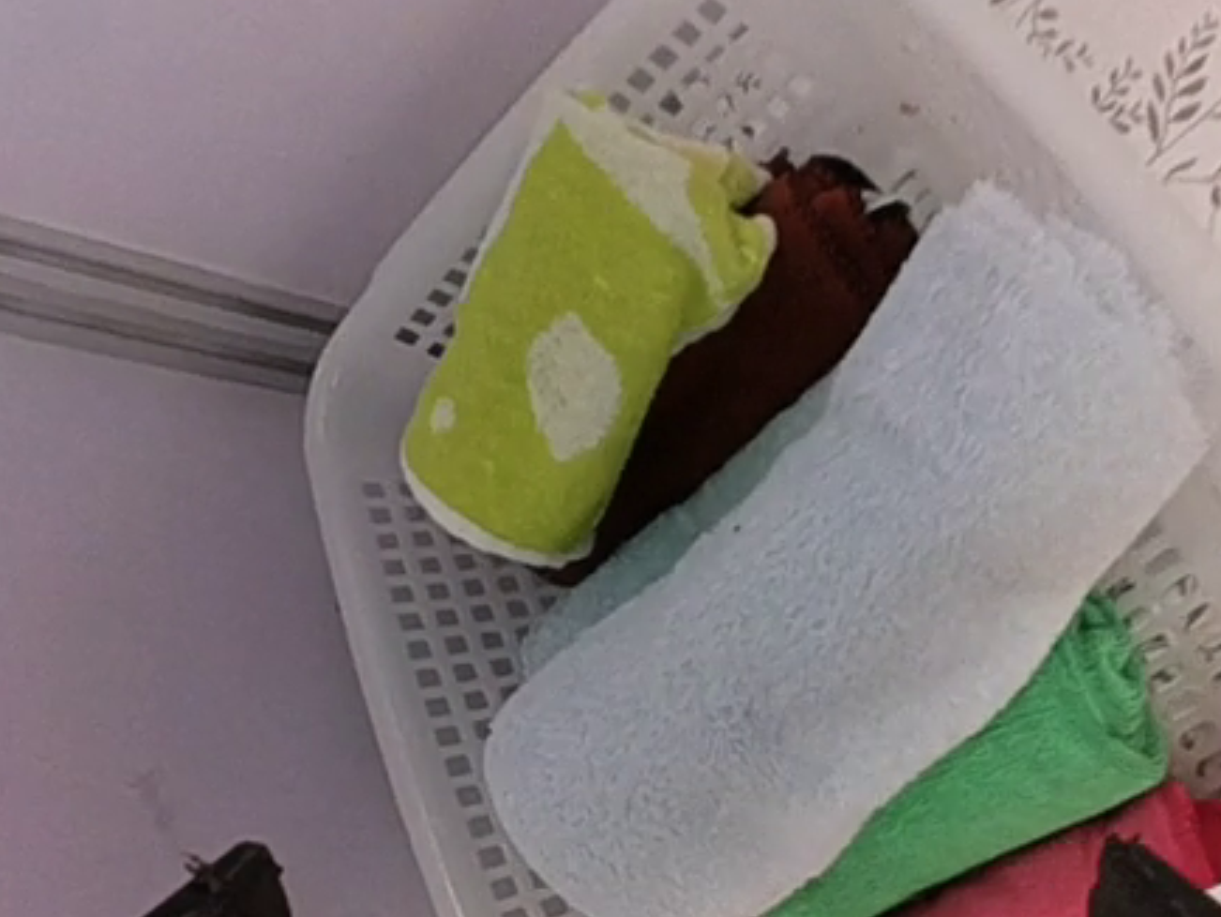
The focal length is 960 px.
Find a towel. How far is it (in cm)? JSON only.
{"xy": [617, 257], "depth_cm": 24.3}
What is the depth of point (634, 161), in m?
0.235
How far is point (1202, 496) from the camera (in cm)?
23.1
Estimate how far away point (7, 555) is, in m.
0.249
